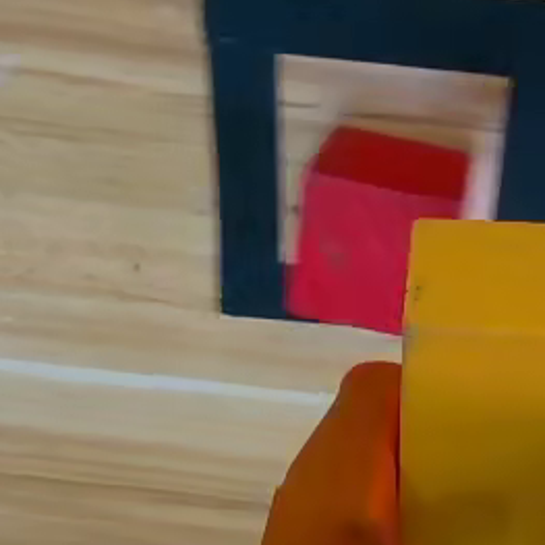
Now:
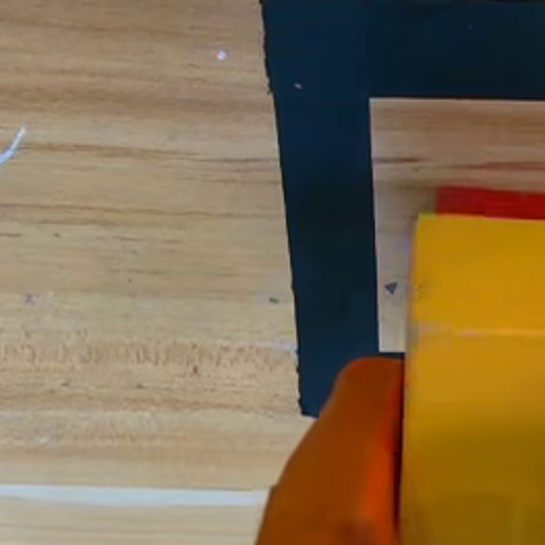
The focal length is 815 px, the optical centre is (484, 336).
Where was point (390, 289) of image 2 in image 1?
[292, 210]
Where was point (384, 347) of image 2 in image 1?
[282, 257]
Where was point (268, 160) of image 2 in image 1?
[199, 97]
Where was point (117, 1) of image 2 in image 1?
out of view
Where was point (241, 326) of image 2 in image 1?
[172, 232]
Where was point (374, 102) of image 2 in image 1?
[278, 57]
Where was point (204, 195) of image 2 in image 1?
[147, 122]
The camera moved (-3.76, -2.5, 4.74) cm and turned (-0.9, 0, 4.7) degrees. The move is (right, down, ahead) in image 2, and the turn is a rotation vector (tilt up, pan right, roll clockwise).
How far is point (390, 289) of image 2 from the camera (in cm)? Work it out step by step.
In image 1: (292, 210)
Lens distortion: small
Without the rotation = (292, 210) rotated by (0.9, 0, -4.7) degrees = (281, 213)
Shift in x = 281 - 390 = -109 px
Pixels from centre = 281 - 484 = -203 px
Depth = (focal length * move right - pixels from centre * move ahead) / shift = (815 * (-3.76) - (-203) * 4.74) / (-109) = (-3064.4 - (-962.22)) / (-109) = -2102.18 / (-109) = 19.3 cm
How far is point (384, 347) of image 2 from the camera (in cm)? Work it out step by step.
In image 1: (282, 257)
Lens distortion: small
Without the rotation = (282, 257) rotated by (0.9, 0, -4.7) degrees = (275, 261)
Shift in x = 275 - 384 = -109 px
Pixels from centre = 275 - 484 = -209 px
Depth = (focal length * move right - pixels from centre * move ahead) / shift = (815 * (-3.76) - (-209) * 4.74) / (-109) = (-3064.4 - (-990.66)) / (-109) = -2073.74 / (-109) = 19.0 cm
